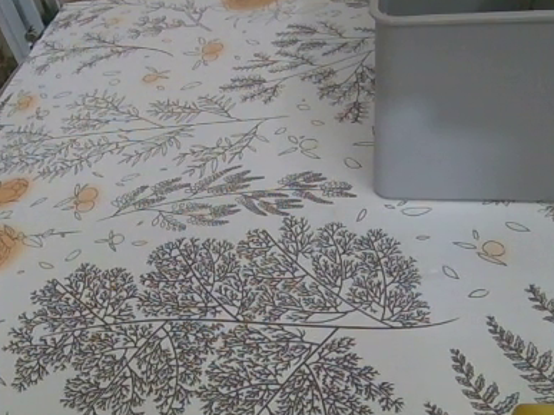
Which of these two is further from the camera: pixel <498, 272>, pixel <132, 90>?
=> Pixel <132, 90>.
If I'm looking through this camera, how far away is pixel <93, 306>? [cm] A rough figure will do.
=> Roughly 21 centimetres.
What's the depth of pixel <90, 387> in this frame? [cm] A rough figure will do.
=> Roughly 19 centimetres.
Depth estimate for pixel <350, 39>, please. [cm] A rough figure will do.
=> Roughly 33 centimetres.
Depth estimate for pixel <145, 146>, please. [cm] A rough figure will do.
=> Roughly 28 centimetres.
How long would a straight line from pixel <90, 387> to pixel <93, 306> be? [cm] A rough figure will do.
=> Roughly 4 centimetres.
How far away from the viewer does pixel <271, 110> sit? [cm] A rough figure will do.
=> Roughly 29 centimetres.
